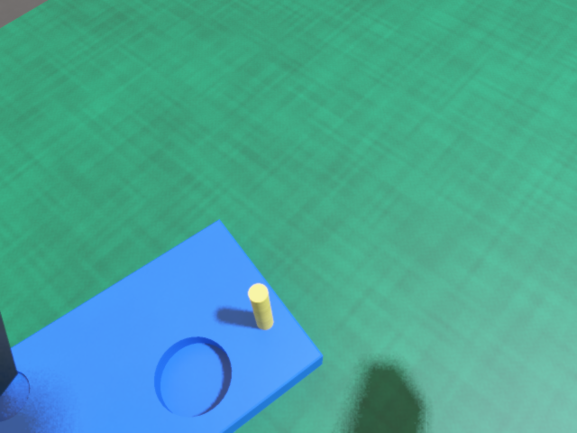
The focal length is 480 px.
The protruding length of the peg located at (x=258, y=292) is 24 mm.
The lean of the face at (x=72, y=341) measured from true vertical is 90°.
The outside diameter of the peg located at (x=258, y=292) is 5 mm.
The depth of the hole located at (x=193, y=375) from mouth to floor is 7 mm.
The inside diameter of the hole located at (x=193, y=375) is 22 mm.
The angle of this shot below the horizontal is 60°.
